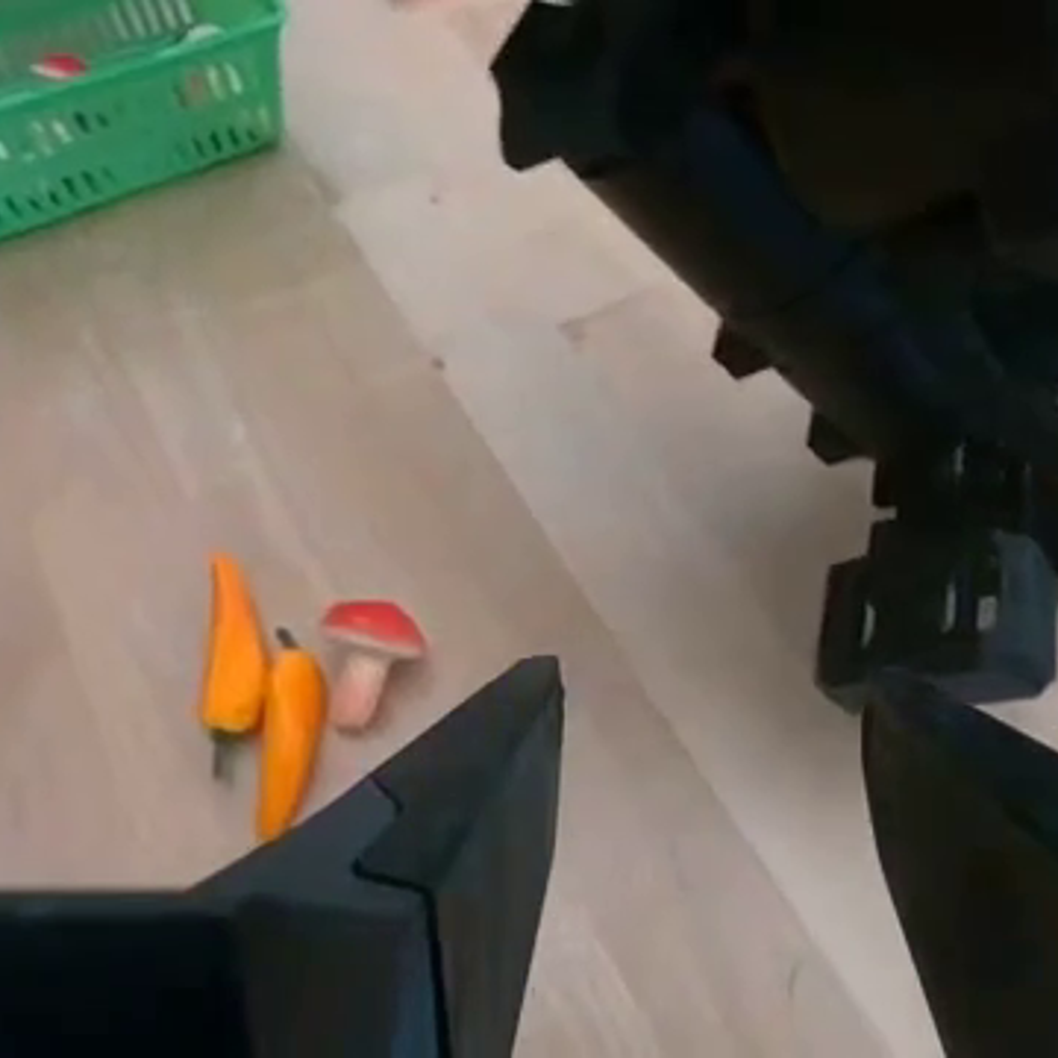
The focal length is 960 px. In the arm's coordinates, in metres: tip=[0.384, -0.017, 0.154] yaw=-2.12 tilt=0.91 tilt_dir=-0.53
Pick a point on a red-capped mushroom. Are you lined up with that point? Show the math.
Red-capped mushroom: at (368, 621)
Where the gripper would land if lowered straight down: (687, 931)
Offset right in the picture ~ -0.086 m
Offset up in the picture ~ 0.075 m
Picture right, in the arm's axes = (cos(yaw), sin(yaw)) = (cos(-2.12), sin(-2.12)) = (-0.522, -0.853)
Picture up, in the arm's axes = (-sin(yaw), cos(yaw)) = (0.853, -0.522)
Move = offset right * picture right + offset up * picture up = -0.086 * (-0.522, -0.853) + 0.075 * (0.853, -0.522) = (0.109, 0.034) m
New position = tip + move = (0.384, -0.017) + (0.109, 0.034) = (0.493, 0.017) m
Distance to move = sqrt(0.109**2 + 0.034**2) = 0.114 m
Lined up (within 0.02 m)? 0.114 >= 0.02, so no
